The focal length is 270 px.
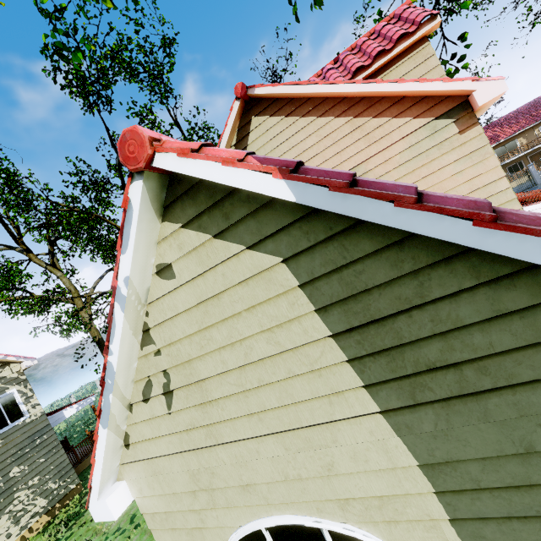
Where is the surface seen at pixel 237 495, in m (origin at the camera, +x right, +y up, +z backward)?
(-0.37, -2.54, -3.05)

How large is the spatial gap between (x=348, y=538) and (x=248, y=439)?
1.34 metres

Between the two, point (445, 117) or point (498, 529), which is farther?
point (445, 117)

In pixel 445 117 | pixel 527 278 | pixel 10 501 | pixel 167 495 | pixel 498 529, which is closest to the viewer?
pixel 527 278

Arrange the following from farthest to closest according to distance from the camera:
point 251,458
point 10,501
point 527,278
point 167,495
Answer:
1. point 10,501
2. point 167,495
3. point 251,458
4. point 527,278

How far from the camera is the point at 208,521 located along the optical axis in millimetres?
3309

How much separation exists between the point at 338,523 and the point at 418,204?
3.02 meters

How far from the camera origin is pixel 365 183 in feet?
5.99

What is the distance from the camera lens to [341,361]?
2.31 meters

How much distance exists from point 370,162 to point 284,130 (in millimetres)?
2335

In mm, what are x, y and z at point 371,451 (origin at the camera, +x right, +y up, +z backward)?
(882, -1583, -2361)

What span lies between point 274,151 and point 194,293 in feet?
18.4

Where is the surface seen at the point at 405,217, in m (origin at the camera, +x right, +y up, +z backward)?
(0.83, 0.33, -1.67)

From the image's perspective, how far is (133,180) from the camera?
2.38m

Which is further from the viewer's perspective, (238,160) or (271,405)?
(271,405)

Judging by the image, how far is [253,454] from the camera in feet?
9.41

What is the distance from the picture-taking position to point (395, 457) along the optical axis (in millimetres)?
2287

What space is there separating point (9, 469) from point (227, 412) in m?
14.1

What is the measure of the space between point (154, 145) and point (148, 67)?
91.3 ft

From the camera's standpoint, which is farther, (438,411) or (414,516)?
(414,516)

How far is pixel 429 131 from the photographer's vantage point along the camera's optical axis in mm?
5859

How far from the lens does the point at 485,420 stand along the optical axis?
78.6 inches

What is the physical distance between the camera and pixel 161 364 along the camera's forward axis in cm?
311
